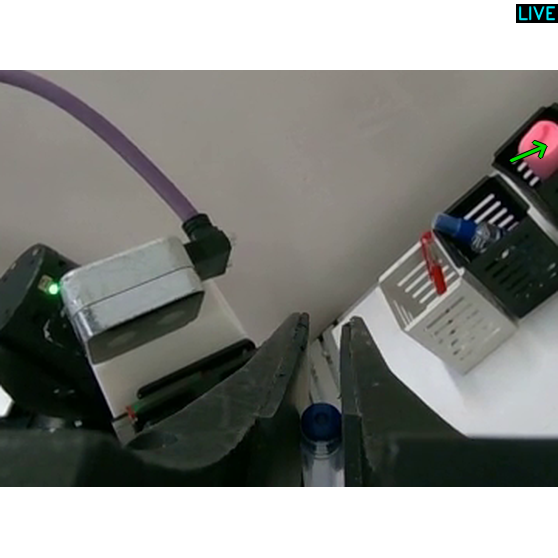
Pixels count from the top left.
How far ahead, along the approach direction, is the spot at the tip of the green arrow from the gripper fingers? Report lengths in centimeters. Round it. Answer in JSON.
{"estimate_cm": 34}

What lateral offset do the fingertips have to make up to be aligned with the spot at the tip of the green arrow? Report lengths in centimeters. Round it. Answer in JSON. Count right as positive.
{"right_cm": 18}

